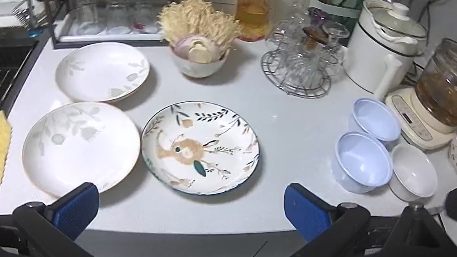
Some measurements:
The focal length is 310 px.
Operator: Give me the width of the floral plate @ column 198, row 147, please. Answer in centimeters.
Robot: Approximately 18.1 centimeters
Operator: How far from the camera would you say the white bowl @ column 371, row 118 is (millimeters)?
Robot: Approximately 575 millimeters
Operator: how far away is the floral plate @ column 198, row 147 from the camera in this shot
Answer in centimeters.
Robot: Approximately 48.8 centimeters
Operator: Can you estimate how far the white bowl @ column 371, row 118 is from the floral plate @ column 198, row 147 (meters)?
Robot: Approximately 0.387 meters
